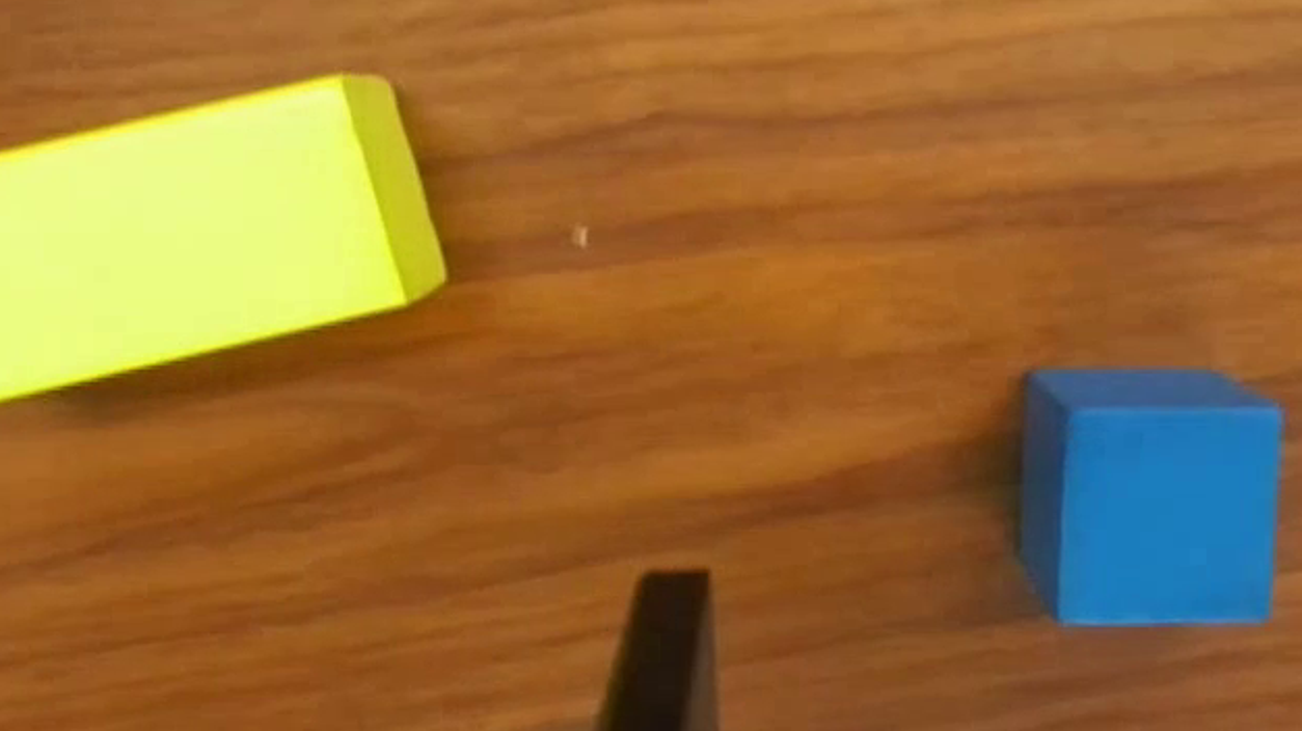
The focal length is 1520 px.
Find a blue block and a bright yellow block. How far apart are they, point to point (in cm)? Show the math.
Blue block: pixel (1147, 441), depth ≈ 19.0 cm
Bright yellow block: pixel (185, 233), depth ≈ 18.2 cm
Offset in the image plane ≈ 11.9 cm
Depth offset = 19.0 − 18.2 = 0.8 cm
Distance = √(offset in the image plane² + depth offset²) = √(11.9² + 0.8²) = 11.9 cm
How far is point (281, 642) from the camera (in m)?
0.23
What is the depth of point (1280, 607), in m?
0.23
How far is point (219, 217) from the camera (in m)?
0.18
